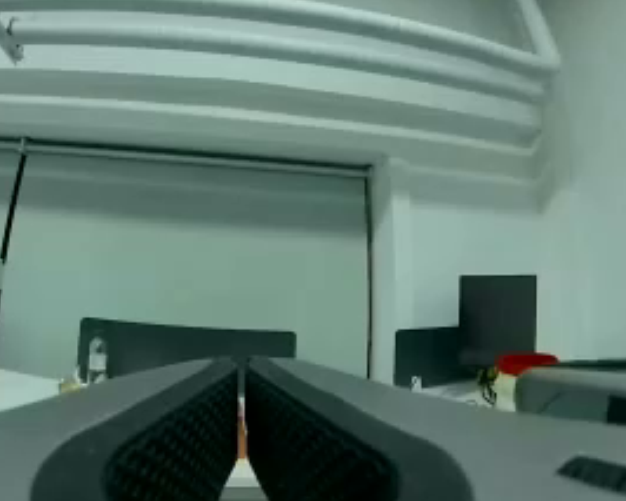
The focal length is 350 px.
the spot at (408,5) distance to camera: 1.72 meters.
the spot at (551,271) z-depth: 1.78 meters.
the spot at (210,236) z-depth: 1.55 meters.
camera depth of the spot at (396,62): 1.26 meters.
